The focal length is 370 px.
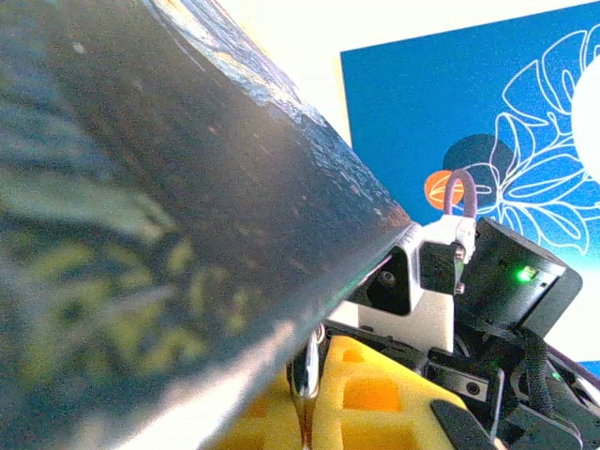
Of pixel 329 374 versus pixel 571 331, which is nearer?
pixel 329 374

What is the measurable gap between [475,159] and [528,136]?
0.080 m

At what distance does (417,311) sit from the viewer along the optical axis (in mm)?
185

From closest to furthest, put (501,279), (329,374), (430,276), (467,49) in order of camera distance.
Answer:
(329,374)
(430,276)
(501,279)
(467,49)

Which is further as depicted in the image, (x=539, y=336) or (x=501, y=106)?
(x=501, y=106)

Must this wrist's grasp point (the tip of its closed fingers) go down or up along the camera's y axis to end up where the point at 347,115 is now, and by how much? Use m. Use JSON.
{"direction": "up", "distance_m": 0.200}

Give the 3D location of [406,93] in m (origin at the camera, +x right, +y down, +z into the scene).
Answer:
(0.157, -0.195, 0.545)

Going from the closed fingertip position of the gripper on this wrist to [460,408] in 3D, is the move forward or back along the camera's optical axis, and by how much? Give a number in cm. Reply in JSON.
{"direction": "back", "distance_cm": 3.2}

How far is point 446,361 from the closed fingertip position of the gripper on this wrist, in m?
0.121

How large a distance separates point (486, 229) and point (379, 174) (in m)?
0.354

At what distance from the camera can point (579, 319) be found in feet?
1.954

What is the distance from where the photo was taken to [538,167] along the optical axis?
550 millimetres

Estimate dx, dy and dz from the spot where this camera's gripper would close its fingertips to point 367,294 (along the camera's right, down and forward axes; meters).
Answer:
(0.032, 0.000, 0.090)

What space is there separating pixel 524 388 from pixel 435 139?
401mm

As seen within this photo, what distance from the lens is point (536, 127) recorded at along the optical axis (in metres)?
0.537

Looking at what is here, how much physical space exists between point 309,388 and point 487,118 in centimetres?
57.7

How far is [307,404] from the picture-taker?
70mm

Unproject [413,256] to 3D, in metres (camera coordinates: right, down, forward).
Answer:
(0.050, 0.014, 0.164)

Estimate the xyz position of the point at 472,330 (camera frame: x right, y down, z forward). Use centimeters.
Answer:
(10.9, 6.7, 23.2)

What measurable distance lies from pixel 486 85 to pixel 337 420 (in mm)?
590

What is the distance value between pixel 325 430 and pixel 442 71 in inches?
22.75

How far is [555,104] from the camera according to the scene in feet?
1.731

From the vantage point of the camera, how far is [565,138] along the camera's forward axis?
0.536 meters

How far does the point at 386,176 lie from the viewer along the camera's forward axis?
0.575 m

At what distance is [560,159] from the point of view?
54.4 centimetres

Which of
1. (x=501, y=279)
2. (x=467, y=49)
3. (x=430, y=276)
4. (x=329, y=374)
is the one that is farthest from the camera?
(x=467, y=49)
